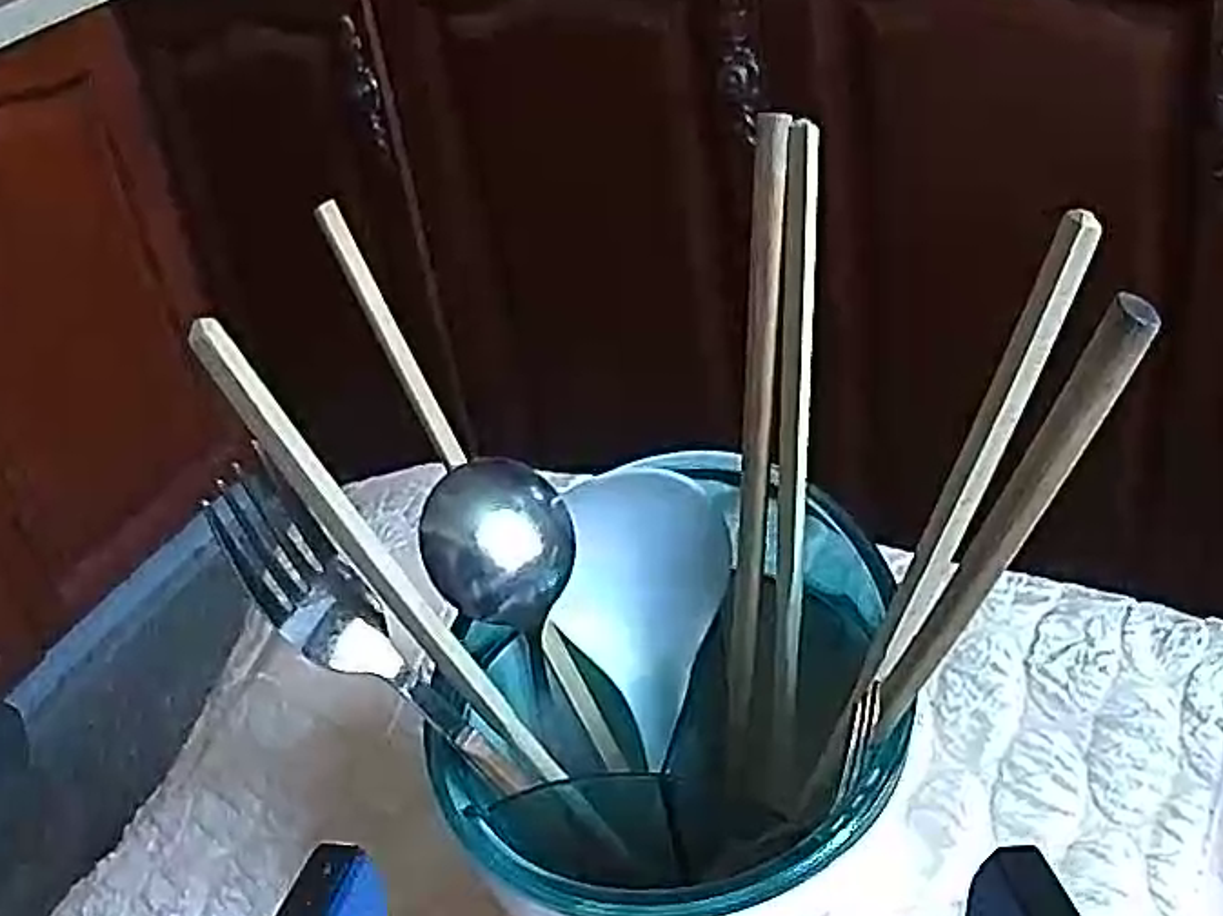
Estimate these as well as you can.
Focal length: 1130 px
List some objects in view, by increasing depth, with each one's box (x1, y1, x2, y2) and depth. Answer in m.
- wooden chopstick: [880, 293, 1161, 729]; 0.165 m
- wooden chopstick: [807, 209, 1103, 789]; 0.187 m
- metal fork: [205, 462, 520, 791]; 0.216 m
- wooden chopstick: [723, 113, 792, 791]; 0.262 m
- metal spoon: [418, 458, 629, 771]; 0.279 m
- white spoon: [549, 467, 732, 769]; 0.305 m

